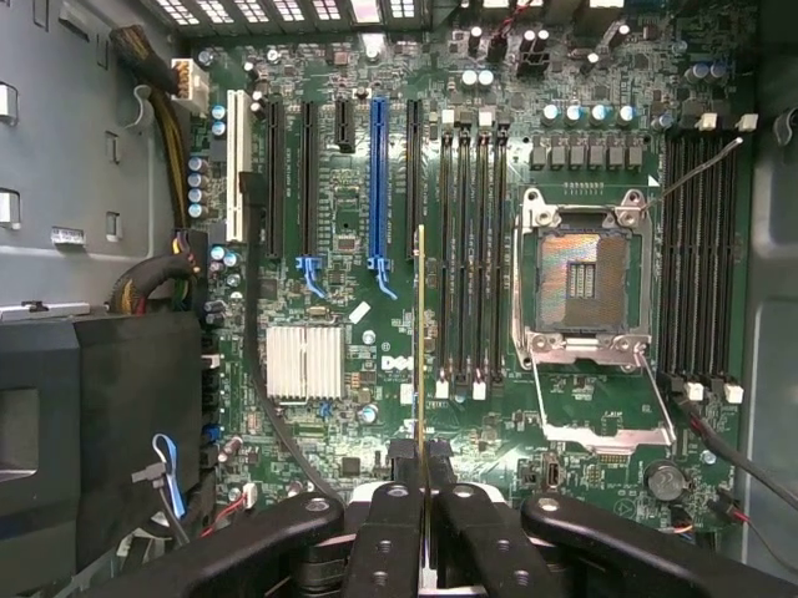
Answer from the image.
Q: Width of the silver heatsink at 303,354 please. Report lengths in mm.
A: 45 millimetres.
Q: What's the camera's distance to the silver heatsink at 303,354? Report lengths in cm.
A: 28.7 centimetres.
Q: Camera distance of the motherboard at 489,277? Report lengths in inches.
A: 11.1 inches.
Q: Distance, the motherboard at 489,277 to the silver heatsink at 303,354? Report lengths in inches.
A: 4.6 inches.
